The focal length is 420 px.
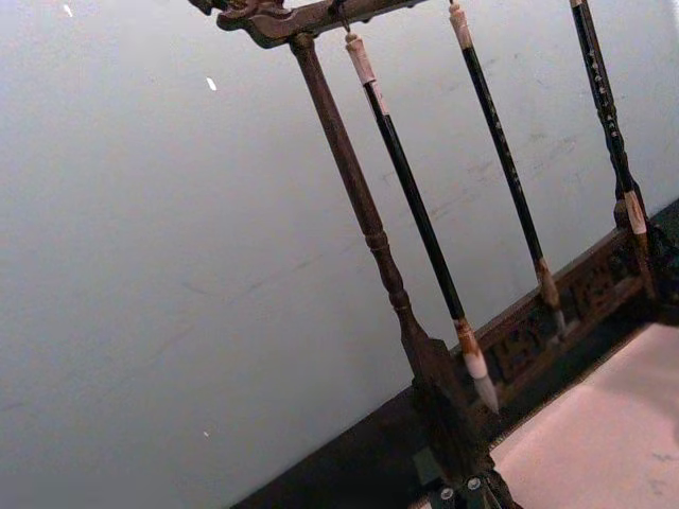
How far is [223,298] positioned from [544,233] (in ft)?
1.197

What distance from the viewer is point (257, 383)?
1.289 ft

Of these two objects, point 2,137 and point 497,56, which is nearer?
point 2,137

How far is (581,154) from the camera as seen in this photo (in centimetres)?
48.2

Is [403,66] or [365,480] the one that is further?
[403,66]

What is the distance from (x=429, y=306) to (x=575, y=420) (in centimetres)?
16.8

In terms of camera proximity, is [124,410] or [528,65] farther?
[528,65]

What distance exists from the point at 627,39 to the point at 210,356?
22.35 inches

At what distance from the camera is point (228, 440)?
0.393m

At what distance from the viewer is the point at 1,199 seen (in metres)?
0.299

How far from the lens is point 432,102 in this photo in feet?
1.325

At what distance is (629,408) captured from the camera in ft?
1.026

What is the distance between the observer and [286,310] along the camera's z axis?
1.280 feet

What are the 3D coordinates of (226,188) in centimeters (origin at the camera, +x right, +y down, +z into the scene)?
(-9.6, -5.0, 35.1)

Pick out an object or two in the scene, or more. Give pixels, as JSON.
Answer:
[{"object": "rack post", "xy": [367, 229]}]

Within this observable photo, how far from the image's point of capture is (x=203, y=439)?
15.15 inches

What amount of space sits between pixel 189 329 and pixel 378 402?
0.211 metres

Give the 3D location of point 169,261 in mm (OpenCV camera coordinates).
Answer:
(-143, 11, 346)
